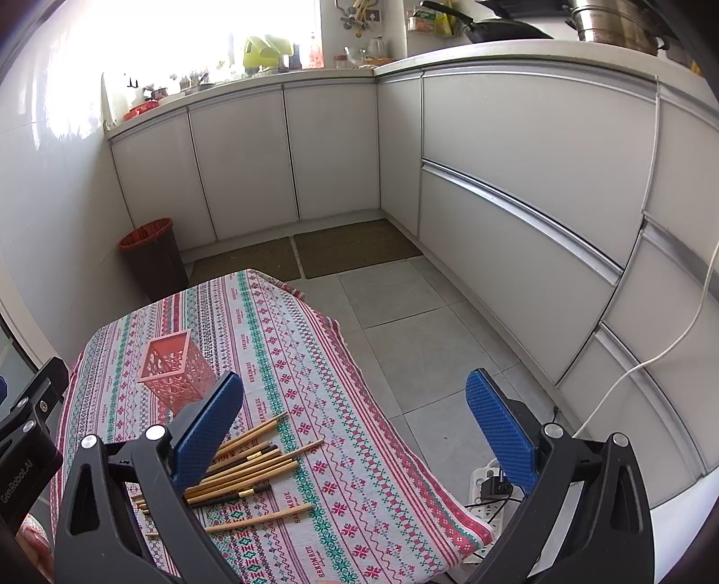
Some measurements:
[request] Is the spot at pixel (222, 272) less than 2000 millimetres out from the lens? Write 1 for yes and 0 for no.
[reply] 1
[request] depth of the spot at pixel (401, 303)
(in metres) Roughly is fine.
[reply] 0.88 metres
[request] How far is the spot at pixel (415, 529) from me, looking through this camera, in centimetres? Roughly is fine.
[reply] 21 centimetres
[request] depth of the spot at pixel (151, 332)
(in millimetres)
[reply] 452 millimetres
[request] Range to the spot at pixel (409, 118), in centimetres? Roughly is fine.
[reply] 81 centimetres
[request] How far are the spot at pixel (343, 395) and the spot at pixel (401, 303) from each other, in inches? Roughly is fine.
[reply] 22 inches
